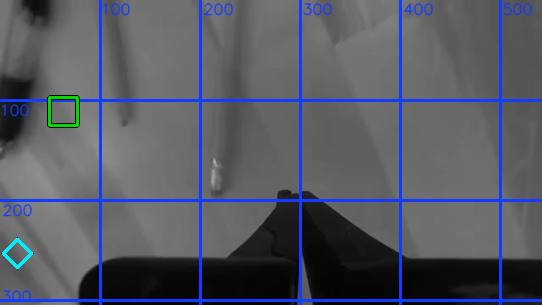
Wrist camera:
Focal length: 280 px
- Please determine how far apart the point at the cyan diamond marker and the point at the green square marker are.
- About 11.5 centimeters
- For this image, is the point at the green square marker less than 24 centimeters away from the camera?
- Yes
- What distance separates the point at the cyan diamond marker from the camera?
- About 18.6 centimeters
